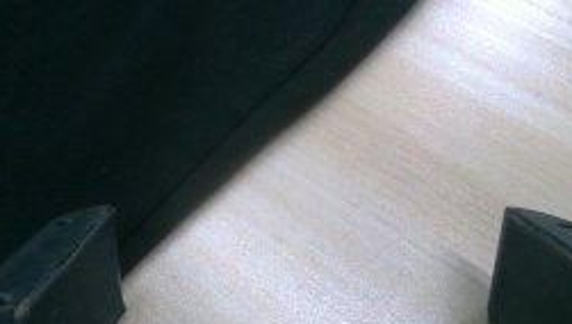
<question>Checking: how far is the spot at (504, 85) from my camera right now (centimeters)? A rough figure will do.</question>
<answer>15</answer>
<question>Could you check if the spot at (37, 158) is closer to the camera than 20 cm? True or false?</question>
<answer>true</answer>
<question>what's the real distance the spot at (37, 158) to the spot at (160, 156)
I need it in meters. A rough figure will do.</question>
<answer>0.03</answer>
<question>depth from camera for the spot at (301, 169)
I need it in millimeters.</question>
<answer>138</answer>
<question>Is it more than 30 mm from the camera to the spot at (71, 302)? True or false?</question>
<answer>true</answer>
